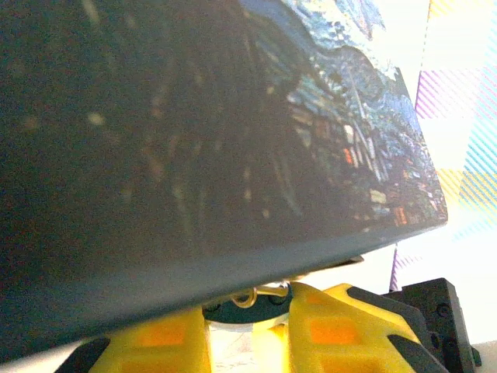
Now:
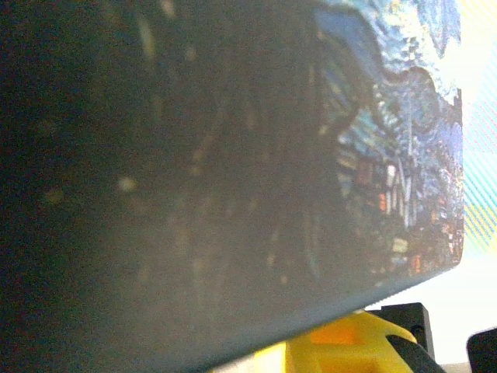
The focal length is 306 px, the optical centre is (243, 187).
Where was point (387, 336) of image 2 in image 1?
on the gripper
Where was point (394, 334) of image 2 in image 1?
on the gripper
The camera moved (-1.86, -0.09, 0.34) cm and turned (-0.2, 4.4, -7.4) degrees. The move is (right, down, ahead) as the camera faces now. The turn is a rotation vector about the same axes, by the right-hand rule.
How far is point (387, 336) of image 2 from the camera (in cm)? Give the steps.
In image 1: it moves with the camera, so can't triangulate
Depth by eye ≈ 6.2 cm
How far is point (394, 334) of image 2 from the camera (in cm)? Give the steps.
In image 1: it moves with the camera, so can't triangulate
Depth by eye ≈ 6.3 cm
